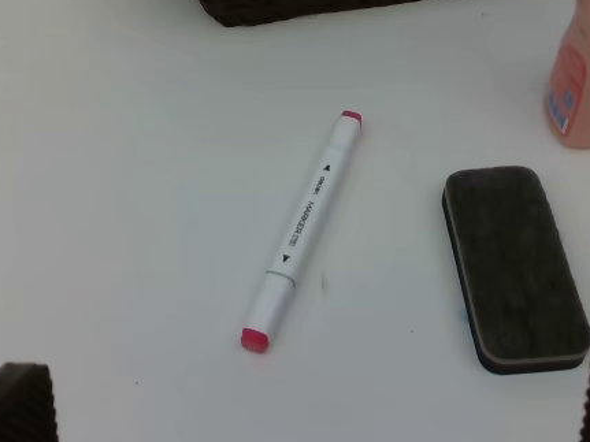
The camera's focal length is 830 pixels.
<question>camera to the marker @ (305, 226) distance pls</question>
<answer>I'd say 45.1 centimetres.</answer>
<question>When you look at this photo, can you tell me which of the two, the spot at pixel (578, 341) or the spot at pixel (381, 170), is positioned farther away from the camera that took it?</question>
<answer>The spot at pixel (381, 170), I'd say.</answer>
<question>Depth comparison between the spot at pixel (141, 92) and the spot at pixel (111, 407): which is farther?</question>
<answer>The spot at pixel (141, 92), it's more distant.</answer>
<question>Estimate the distance that separates the marker @ (305, 226) and the spot at pixel (336, 190).</question>
<answer>Best guess: 3.3 centimetres.</answer>
<question>Is the spot at pixel (336, 190) further back in the scene than the spot at pixel (392, 407)?</question>
<answer>Yep.</answer>
<question>So how far away from us is the spot at pixel (200, 274) in this picture?</question>
<answer>Estimated at 44.7 centimetres.</answer>
<question>If you stretched a string from the spot at pixel (141, 92) straight to the spot at pixel (200, 274), how long would it be?</question>
<answer>Roughly 14.0 centimetres in a straight line.</answer>
